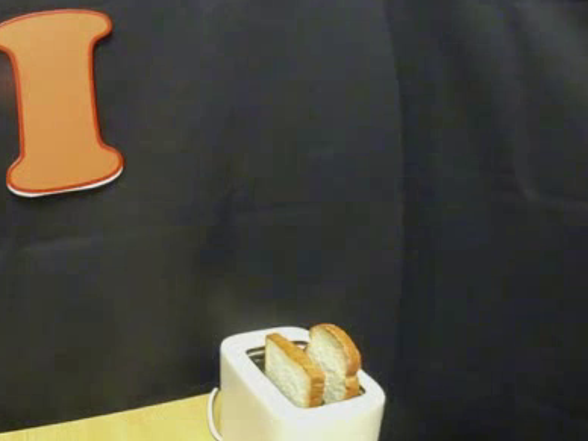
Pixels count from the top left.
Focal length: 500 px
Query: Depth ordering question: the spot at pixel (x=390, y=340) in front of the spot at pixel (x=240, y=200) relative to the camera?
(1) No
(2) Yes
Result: (1) No
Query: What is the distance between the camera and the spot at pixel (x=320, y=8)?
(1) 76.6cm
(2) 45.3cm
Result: (1) 76.6cm
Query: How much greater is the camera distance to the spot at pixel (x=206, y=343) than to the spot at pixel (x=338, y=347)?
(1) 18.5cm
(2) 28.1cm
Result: (2) 28.1cm
